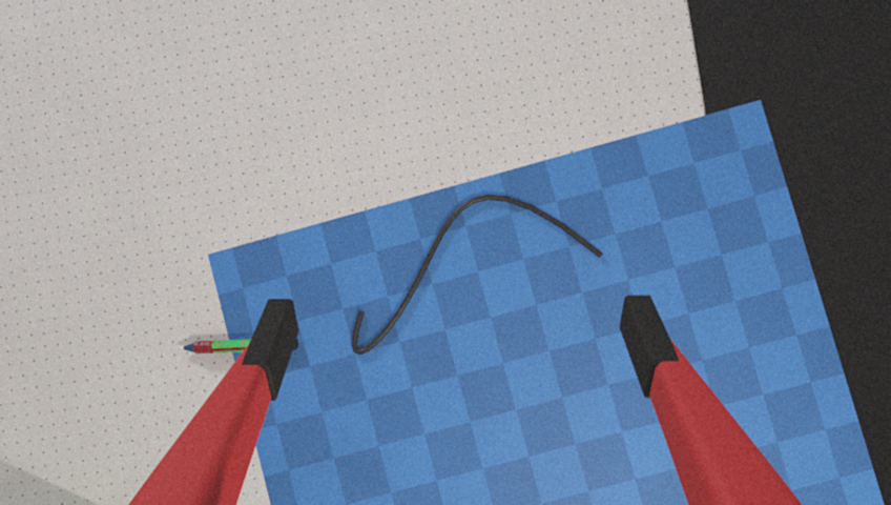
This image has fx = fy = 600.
required lateral move for the pen: left
forward reach from the jaw tips to the pen (cm): 20.8
L/R of point column 545, row 61 w.r.t. gripper: right
point column 240, row 112 side relative to gripper (left/right): left
point column 491, row 275 horizontal side vs hand: right
